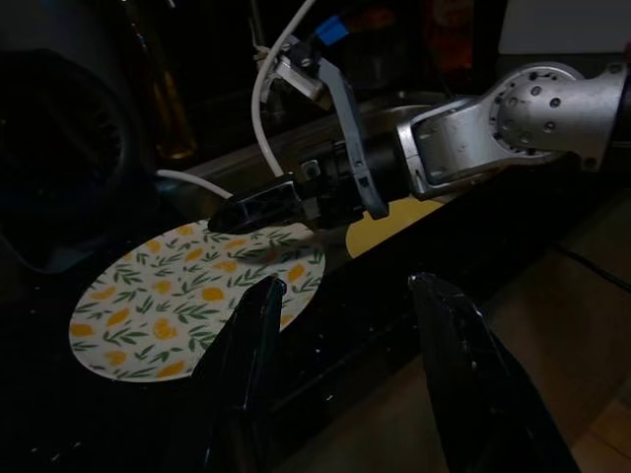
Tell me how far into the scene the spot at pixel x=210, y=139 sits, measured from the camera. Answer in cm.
The estimated depth of the spot at pixel x=210, y=139 from the camera is 65.8 cm.
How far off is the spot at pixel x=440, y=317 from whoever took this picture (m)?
The spot at pixel x=440, y=317 has a depth from the camera of 0.089 m.
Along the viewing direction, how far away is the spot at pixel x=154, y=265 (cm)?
The spot at pixel x=154, y=265 appears at a camera distance of 34.7 cm.
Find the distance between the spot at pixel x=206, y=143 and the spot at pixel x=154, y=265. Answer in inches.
The straight-line distance between the spot at pixel x=206, y=143 and the spot at pixel x=154, y=265 is 13.6 in.
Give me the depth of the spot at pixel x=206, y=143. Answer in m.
Looking through the camera, the spot at pixel x=206, y=143 is about 0.645 m away.
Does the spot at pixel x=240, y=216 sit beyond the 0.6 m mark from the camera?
no
